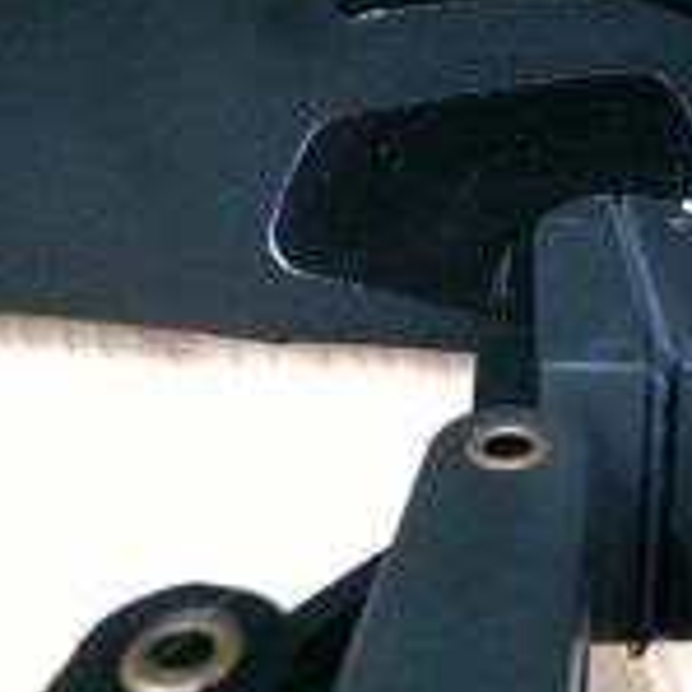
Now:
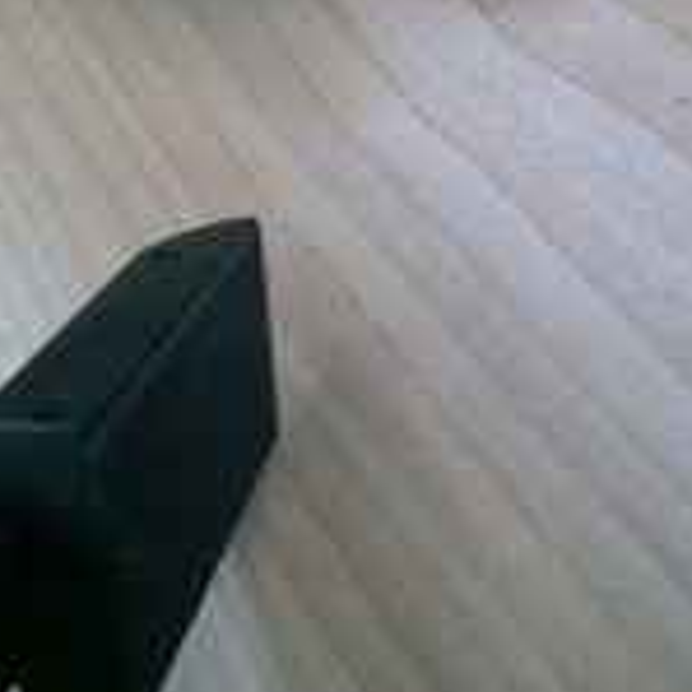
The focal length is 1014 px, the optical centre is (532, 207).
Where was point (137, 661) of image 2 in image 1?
on the gripper
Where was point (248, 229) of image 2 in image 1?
on the gripper
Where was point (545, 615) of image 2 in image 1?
out of view
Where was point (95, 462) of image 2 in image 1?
on the gripper
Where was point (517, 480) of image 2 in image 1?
out of view
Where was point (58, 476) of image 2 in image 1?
on the gripper
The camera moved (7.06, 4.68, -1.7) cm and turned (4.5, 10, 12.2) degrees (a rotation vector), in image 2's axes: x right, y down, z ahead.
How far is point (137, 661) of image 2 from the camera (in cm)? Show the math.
In image 1: it moves with the camera, so can't triangulate
Depth by eye ≈ 6.6 cm
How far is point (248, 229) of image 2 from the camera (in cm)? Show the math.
In image 1: it moves with the camera, so can't triangulate
Depth by eye ≈ 8.6 cm
